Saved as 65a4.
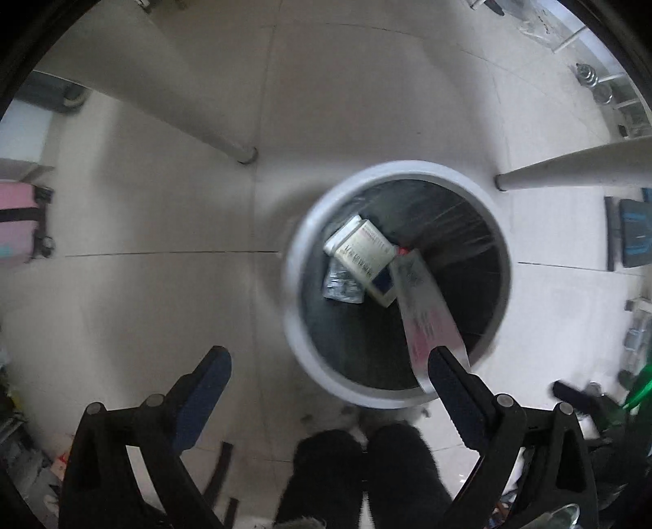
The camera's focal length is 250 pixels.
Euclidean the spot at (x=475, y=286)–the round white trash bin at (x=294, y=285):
21.9 cm
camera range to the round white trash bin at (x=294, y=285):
23.8 cm
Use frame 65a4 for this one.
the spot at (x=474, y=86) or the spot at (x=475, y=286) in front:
the spot at (x=475, y=286)
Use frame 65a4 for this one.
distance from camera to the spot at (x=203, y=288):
48.4 cm
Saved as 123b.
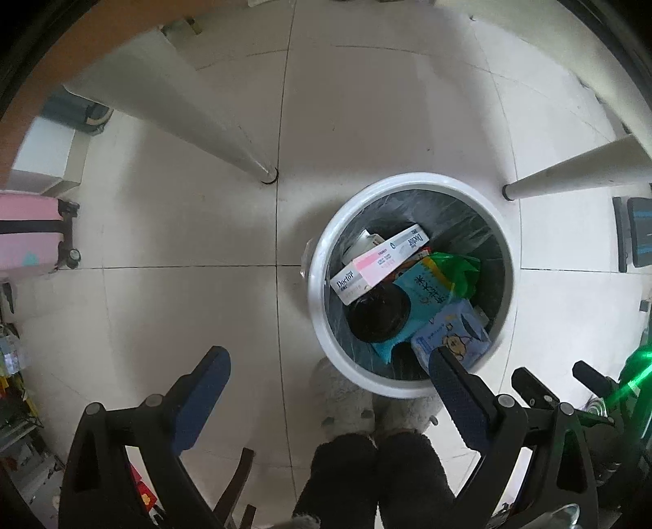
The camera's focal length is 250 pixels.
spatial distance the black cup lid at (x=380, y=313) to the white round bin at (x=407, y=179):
16.0 cm
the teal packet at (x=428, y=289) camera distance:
31.8 cm
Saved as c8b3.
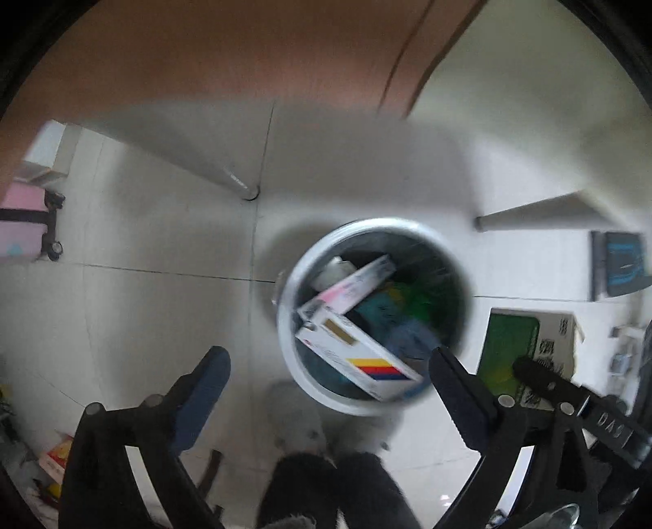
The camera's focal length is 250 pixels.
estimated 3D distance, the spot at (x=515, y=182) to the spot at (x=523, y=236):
16.1 cm
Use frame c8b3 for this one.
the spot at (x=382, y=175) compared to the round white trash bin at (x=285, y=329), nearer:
the round white trash bin at (x=285, y=329)
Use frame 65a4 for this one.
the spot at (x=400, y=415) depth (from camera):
47.3 cm
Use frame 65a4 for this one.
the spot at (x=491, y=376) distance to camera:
53.4 cm
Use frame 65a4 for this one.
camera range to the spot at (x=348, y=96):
42.2 cm
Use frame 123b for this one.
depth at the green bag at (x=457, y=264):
31.2 cm
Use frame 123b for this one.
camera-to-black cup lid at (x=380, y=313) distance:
29.2 cm
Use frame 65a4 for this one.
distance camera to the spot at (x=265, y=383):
52.3 cm
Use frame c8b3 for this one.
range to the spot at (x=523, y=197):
54.3 cm
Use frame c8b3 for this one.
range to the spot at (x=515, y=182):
53.5 cm
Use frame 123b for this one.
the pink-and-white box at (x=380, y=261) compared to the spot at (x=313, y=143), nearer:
the pink-and-white box at (x=380, y=261)
